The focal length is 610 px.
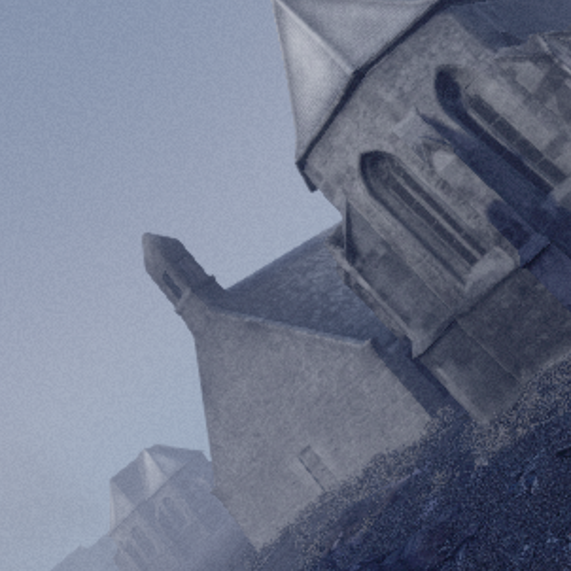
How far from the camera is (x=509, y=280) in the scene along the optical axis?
41.6 ft

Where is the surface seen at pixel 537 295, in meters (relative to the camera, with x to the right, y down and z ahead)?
(5.25, 0.13, 12.50)

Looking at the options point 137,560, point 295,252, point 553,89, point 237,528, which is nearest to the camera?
point 553,89

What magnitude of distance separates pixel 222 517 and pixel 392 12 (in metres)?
69.1

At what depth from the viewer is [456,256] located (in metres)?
13.7

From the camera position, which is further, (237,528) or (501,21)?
(237,528)

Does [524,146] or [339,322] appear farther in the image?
[339,322]

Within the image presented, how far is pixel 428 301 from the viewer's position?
1387 cm

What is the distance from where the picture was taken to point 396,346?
20.7 meters

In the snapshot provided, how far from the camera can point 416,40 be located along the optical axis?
504 inches

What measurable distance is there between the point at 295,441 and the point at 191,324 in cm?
635

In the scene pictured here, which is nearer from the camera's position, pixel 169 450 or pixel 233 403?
pixel 233 403

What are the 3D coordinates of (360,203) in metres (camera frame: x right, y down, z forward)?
(1.80, -2.03, 14.16)

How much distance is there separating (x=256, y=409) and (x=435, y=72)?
16964mm

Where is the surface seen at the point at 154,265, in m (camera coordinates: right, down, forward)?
(-5.60, -1.09, 26.78)

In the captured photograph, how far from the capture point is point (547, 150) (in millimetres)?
12579

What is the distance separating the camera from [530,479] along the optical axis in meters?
9.58

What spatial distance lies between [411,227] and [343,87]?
3.59 metres

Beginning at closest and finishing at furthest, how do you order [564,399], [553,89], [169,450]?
[564,399] → [553,89] → [169,450]

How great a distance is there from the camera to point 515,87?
41.0 ft

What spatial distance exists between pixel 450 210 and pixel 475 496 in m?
5.64

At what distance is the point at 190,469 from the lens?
75.8 metres

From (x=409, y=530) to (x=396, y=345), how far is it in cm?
902
